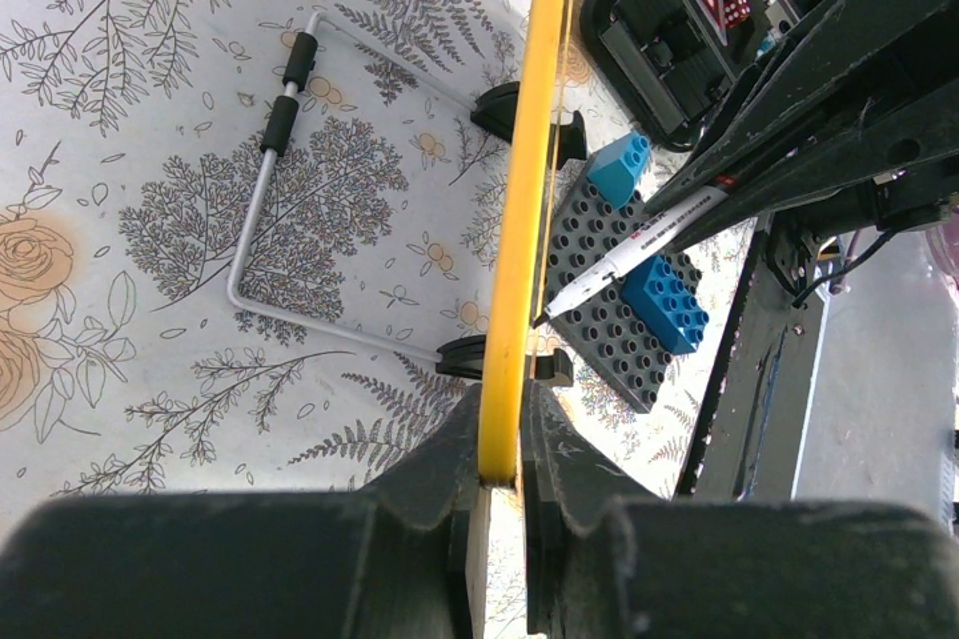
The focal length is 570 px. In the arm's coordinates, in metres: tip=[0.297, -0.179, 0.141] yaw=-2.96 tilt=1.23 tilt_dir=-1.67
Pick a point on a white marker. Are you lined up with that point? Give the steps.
White marker: at (673, 220)
Where the gripper would land if lowered vertically: (333, 428)
Error right in the picture ≈ 0.065 m
Error up in the picture ≈ 0.067 m
Picture right, in the arm's axes = (cos(yaw), sin(yaw)) = (cos(-2.96), sin(-2.96)) = (-0.984, -0.181)
Picture up, in the arm's axes = (-sin(yaw), cos(yaw)) = (0.181, -0.984)
Move = error right × picture right + error up × picture up = 0.065 × (-0.984, -0.181) + 0.067 × (0.181, -0.984) = (-0.052, -0.078) m
Target = tip + move = (0.297, -0.179) + (-0.052, -0.078) = (0.245, -0.257) m
Distance to move = √((-0.052)² + (-0.078)²) = 0.094 m
Lined up (within 0.02 m)? 0.094 ≥ 0.02, so no
